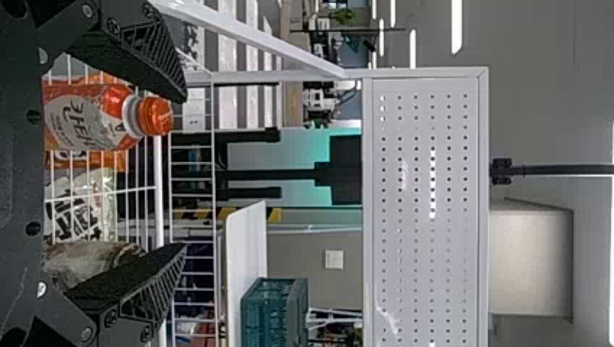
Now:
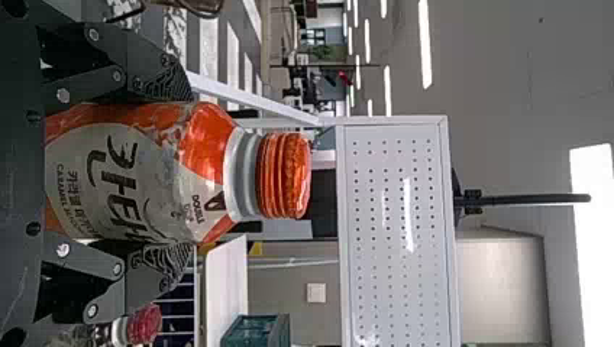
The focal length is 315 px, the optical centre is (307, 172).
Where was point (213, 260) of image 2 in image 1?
[233, 225]
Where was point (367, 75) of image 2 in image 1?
[391, 40]
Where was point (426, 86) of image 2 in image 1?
[455, 50]
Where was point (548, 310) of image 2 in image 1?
[572, 284]
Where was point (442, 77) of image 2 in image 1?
[474, 41]
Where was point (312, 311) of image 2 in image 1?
[330, 277]
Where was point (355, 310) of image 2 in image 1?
[378, 274]
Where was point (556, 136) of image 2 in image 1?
[600, 103]
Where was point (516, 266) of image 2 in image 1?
[541, 240]
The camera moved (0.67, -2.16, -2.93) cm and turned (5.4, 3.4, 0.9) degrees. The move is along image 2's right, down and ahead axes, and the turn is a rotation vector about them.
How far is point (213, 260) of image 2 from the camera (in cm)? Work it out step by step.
Match in image 1: (233, 225)
Lens distortion: small
Without the rotation = (233, 225) rotated by (-5.4, -3.4, -0.9) degrees = (212, 259)
Parallax in x = 212 - 213 = -1 px, too small to triangulate
Depth ≈ 122.6 cm
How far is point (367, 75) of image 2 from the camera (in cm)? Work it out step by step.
Match in image 1: (391, 40)
Lens distortion: small
Without the rotation = (391, 40) rotated by (-5.4, -3.4, -0.9) degrees = (367, 74)
Parallax in y = 74 - 75 = -1 px, too small to triangulate
Depth ≈ 691.6 cm
